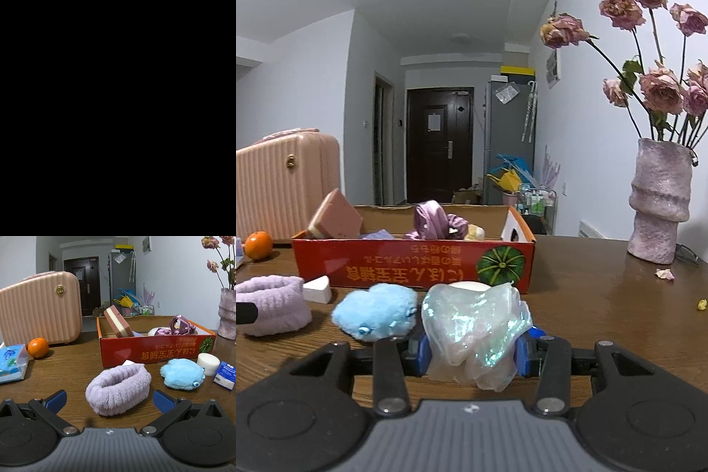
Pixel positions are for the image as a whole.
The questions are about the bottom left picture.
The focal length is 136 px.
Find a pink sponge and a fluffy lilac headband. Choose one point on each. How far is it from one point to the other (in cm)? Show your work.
Pink sponge: pixel (118, 323), depth: about 27.5 cm
Fluffy lilac headband: pixel (118, 390), depth: about 16.8 cm
Offset in the image plane: about 11.3 cm
Depth offset = 27.5 - 16.8 = 10.7 cm
Distance = sqrt(offset in the image plane^2 + depth offset^2) = sqrt(11.3^2 + 10.7^2) = 15.6 cm
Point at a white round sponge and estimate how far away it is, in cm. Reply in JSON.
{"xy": [208, 361], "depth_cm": 24.9}
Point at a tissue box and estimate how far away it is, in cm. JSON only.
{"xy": [2, 367], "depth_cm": 23.4}
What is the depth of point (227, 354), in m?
0.339
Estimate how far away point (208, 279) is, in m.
0.716
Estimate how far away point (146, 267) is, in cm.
190.1
